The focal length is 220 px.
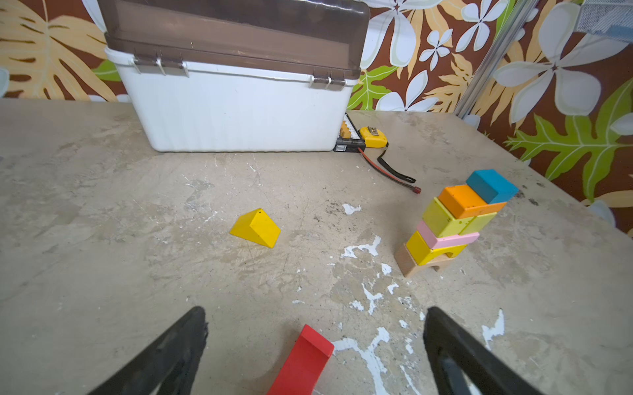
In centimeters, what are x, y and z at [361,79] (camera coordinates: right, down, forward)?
(12.6, -29.4, 60.3)

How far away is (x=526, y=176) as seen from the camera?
525 millimetres

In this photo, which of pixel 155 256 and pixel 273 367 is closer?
pixel 273 367

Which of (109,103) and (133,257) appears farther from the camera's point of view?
(109,103)

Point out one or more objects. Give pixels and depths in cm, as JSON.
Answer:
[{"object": "orange block", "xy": [466, 201], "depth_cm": 20.8}, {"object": "pink slab", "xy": [445, 239], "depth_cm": 23.2}, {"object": "yellow arch", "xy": [423, 251], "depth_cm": 24.9}, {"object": "yellow-green block", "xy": [442, 217], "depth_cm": 22.2}, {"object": "teal block", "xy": [491, 184], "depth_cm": 20.8}]

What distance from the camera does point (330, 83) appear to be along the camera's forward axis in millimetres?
326

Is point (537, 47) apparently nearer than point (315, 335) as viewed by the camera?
No

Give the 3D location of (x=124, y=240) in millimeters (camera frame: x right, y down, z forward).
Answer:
(-212, 47, 246)

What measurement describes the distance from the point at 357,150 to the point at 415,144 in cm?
17.9

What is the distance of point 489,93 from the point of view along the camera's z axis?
0.710m

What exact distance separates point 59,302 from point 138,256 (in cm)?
6.2

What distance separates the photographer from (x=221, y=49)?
27.9 centimetres

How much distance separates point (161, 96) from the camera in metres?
0.290

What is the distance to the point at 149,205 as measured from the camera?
0.928 feet

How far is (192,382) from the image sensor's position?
0.278ft

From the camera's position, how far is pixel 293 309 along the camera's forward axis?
0.751ft

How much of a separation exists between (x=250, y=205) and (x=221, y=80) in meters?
0.162

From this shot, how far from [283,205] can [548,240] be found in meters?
0.453
